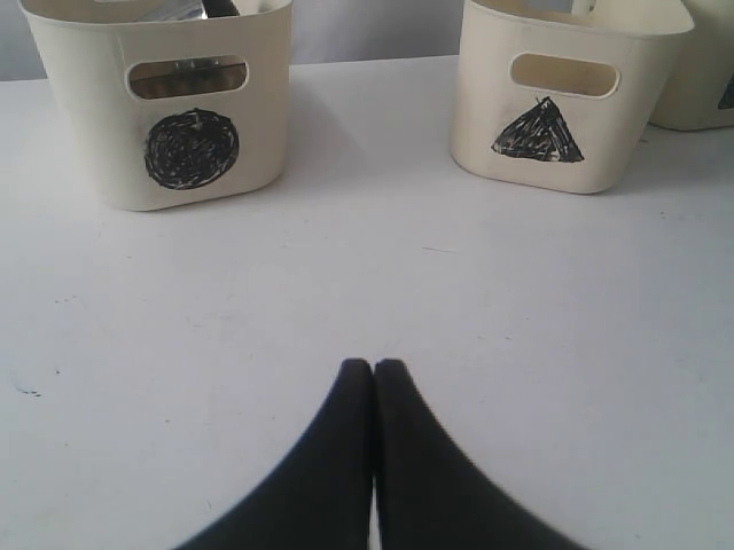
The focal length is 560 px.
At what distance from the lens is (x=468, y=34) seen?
43.9 centimetres

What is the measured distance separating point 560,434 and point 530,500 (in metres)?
0.044

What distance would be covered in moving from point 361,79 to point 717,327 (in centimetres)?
47.3

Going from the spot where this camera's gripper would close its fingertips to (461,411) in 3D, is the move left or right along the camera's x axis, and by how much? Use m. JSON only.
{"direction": "right", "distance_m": 0.049}

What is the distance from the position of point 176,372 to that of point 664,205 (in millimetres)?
419

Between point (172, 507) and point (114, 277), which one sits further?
point (114, 277)

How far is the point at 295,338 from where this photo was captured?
13.09 inches

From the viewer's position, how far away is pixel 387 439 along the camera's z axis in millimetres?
86

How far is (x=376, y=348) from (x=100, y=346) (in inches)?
6.10

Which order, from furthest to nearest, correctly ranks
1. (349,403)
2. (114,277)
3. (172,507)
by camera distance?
(114,277) > (172,507) > (349,403)

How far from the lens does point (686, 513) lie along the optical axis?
26.1 centimetres

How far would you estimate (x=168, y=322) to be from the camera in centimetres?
33.6

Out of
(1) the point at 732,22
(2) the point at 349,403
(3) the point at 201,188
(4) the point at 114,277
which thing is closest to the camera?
(2) the point at 349,403

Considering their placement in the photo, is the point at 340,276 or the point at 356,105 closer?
the point at 340,276

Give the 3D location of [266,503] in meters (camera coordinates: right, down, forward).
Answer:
(-0.012, 0.030, 0.068)

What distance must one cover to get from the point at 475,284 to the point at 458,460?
0.312 m

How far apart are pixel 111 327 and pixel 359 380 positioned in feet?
0.877

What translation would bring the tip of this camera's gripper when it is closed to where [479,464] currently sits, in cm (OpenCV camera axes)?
(5.4, 7.2, 15.4)

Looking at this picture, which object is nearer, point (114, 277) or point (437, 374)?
point (437, 374)

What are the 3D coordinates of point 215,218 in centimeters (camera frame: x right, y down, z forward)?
(-11.4, -2.4, 43.0)

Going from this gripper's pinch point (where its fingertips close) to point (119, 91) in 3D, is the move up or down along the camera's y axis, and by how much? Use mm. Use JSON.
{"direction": "up", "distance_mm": 130}

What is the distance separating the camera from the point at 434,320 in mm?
354

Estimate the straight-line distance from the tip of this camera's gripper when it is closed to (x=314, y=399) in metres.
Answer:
0.187

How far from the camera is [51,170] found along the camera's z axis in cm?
47.0

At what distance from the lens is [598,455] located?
0.931ft

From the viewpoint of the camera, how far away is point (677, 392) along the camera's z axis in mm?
323

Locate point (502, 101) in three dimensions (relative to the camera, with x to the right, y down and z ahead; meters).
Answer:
(0.108, -0.116, 0.444)
